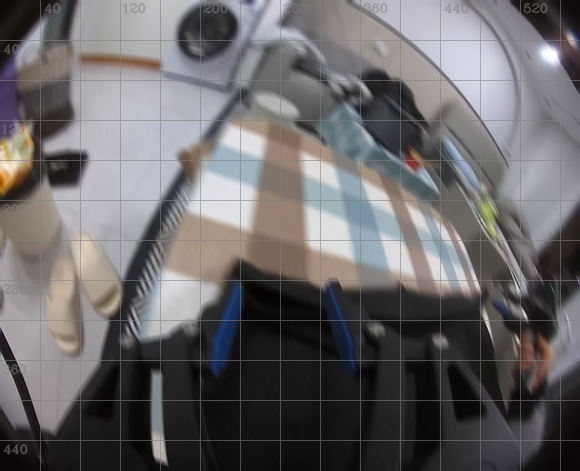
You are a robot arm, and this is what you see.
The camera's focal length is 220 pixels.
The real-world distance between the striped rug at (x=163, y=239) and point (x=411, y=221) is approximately 75.0 centimeters.
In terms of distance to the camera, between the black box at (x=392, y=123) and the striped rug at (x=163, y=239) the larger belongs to the black box.
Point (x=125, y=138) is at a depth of 92.7 centimeters.
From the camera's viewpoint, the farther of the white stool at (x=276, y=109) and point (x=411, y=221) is the white stool at (x=276, y=109).
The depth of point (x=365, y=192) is 40.7 centimeters.
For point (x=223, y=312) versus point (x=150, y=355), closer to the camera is point (x=150, y=355).
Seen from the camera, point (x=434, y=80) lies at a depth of 159.2 centimeters.
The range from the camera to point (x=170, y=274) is 17.7 centimeters.
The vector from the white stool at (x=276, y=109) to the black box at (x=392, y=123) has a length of 72.3 centimeters.
